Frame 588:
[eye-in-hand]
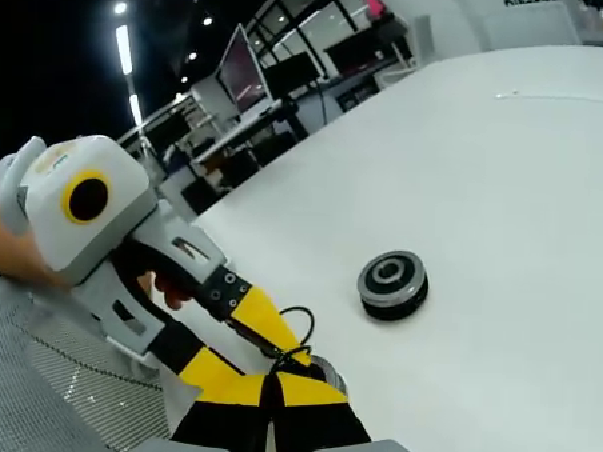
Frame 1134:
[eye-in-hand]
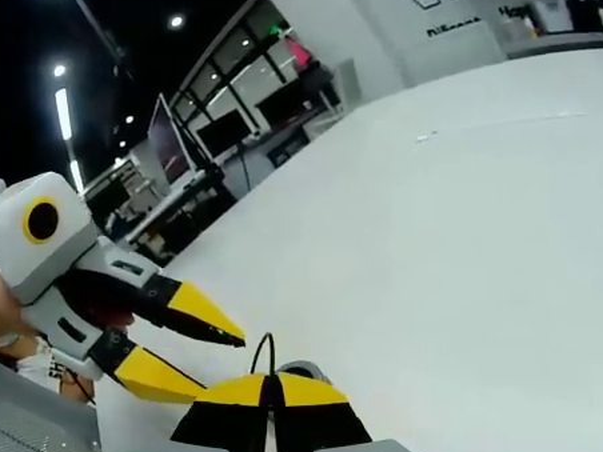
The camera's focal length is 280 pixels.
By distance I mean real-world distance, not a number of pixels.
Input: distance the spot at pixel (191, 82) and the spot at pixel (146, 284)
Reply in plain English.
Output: The distance of the spot at pixel (191, 82) from the spot at pixel (146, 284) is about 4372 millimeters.
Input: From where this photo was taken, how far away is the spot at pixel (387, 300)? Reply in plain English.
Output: The estimated depth of the spot at pixel (387, 300) from the camera is 187 millimeters.
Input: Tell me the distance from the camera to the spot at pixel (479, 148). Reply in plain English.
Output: Measured from the camera, the spot at pixel (479, 148) is 292 millimeters away.
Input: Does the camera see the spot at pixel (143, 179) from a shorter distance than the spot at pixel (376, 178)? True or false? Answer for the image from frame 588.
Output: true
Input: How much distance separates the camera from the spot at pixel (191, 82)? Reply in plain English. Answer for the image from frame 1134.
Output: The distance from the camera to the spot at pixel (191, 82) comes out to 3606 millimeters.
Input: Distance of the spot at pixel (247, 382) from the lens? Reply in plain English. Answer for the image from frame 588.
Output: The distance from the camera to the spot at pixel (247, 382) comes out to 89 millimeters.
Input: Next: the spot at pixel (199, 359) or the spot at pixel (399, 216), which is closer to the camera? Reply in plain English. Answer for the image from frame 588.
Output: Of the spot at pixel (199, 359) and the spot at pixel (399, 216), the shallower in depth is the spot at pixel (199, 359).
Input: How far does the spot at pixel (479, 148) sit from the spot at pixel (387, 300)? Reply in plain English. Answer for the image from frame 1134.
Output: Going straight from the spot at pixel (387, 300) to the spot at pixel (479, 148) covers 243 millimeters.
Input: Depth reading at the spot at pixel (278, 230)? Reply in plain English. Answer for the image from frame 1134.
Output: The image puts the spot at pixel (278, 230) at a depth of 406 millimeters.
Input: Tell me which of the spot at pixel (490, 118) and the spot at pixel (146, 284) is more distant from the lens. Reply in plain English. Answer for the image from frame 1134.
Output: Comparing the spot at pixel (146, 284) and the spot at pixel (490, 118), the more distant object is the spot at pixel (490, 118).
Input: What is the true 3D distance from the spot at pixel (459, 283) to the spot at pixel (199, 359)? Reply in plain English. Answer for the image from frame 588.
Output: The 3D distance between the spot at pixel (459, 283) and the spot at pixel (199, 359) comes to 149 millimeters.
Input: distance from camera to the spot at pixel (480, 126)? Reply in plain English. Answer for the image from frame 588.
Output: The camera sees the spot at pixel (480, 126) at a depth of 296 millimeters.
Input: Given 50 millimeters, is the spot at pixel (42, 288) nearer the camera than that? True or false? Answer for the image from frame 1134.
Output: false
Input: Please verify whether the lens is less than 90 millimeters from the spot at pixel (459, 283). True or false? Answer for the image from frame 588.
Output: false
